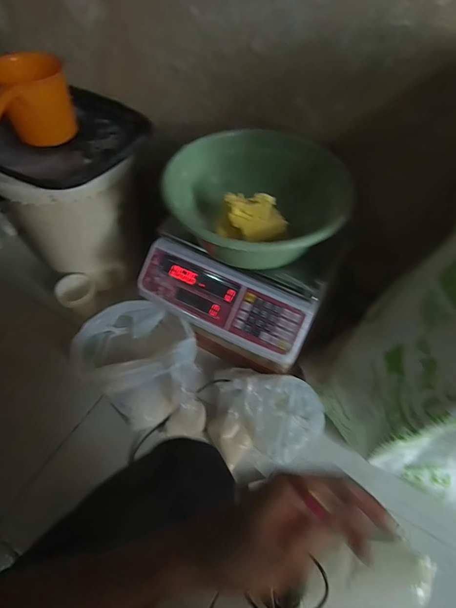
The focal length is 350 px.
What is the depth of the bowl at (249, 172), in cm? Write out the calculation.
Endpoints: (163, 199), (354, 199)
Actual size ≈ 32.3 cm
Size in the image = 354 - 163 = 191 px
Depth = focal length × actual size / size in the image = 350 × 32.3 / 191 = 59.2 cm
